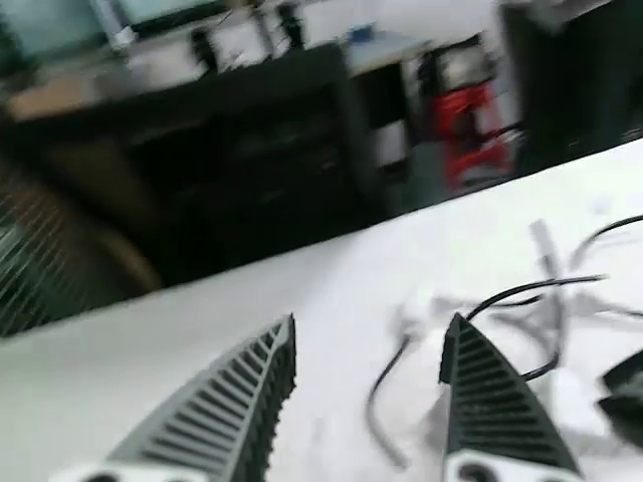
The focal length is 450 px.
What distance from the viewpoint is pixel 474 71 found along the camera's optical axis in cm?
236.5

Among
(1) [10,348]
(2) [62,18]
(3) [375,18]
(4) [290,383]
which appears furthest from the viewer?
(3) [375,18]

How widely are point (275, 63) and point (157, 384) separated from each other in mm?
370

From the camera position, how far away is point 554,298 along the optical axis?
0.404 m

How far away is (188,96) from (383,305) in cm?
33.1

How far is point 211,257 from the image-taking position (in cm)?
66.4

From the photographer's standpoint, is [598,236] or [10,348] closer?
[598,236]

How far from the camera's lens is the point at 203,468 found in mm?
79

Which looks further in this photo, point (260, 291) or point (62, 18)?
point (62, 18)

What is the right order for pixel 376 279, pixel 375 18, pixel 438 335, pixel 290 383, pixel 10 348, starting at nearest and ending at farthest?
pixel 290 383 → pixel 438 335 → pixel 376 279 → pixel 10 348 → pixel 375 18

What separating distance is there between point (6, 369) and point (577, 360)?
0.616 meters

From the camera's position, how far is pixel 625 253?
1.440 feet

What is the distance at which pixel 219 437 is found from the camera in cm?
8.6

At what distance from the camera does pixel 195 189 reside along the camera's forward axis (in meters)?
0.604

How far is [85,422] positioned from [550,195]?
57.2cm

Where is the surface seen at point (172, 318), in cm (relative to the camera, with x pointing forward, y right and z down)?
(55.1, -18.1, 9.3)

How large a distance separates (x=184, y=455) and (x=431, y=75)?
2.437 m

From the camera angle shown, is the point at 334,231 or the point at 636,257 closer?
the point at 636,257

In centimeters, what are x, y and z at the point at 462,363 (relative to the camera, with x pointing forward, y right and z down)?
(10.6, 3.3, 2.8)

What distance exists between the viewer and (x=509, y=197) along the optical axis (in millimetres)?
586

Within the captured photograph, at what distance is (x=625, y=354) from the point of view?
343mm

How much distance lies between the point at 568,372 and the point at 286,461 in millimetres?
221

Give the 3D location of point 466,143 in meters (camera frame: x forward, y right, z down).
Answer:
(2.371, 0.756, -0.516)
